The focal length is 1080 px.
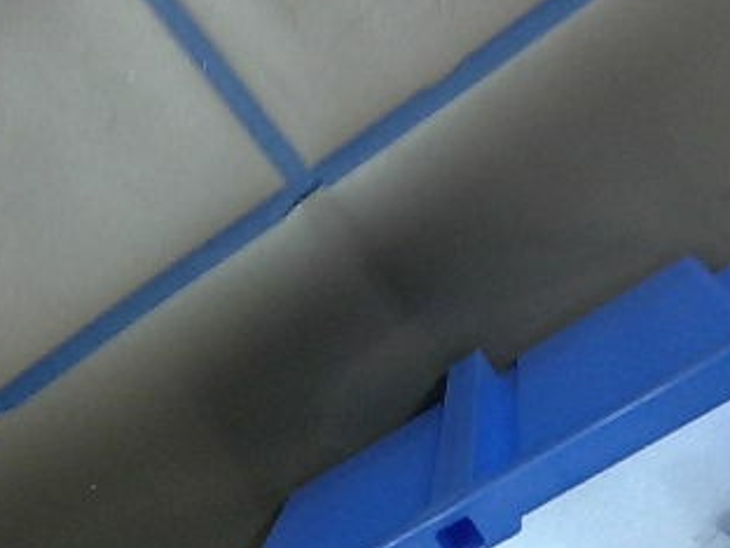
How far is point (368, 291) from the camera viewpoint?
1.422ft

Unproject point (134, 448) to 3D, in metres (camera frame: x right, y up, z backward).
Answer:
(-0.096, -0.073, -0.455)

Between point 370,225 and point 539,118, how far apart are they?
77 millimetres

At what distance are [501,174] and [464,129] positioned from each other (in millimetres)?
22

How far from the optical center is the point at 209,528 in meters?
0.46

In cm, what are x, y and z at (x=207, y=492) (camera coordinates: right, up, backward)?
(-6.6, -9.2, -45.5)

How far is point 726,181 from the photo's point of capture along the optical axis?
0.41 metres

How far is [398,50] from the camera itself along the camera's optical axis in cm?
41.4

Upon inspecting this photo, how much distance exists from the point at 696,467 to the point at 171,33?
0.845 ft

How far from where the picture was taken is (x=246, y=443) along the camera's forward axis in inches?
17.74

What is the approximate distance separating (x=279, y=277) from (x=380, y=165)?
0.06 meters

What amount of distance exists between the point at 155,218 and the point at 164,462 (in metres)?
0.10

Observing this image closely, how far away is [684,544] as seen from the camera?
0.40 metres

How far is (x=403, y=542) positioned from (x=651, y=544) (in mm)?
169

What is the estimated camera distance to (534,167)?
1.362ft

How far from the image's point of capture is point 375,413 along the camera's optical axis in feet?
1.45

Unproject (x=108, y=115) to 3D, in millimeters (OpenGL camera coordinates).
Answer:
(-101, 63, -432)

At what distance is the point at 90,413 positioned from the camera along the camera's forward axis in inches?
17.78
